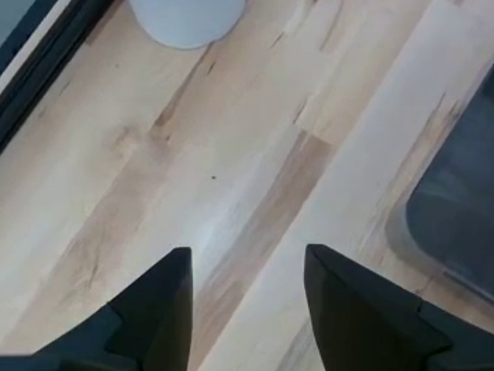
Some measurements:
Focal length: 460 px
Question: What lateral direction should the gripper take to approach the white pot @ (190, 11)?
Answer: left

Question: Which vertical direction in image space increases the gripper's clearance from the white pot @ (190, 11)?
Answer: down

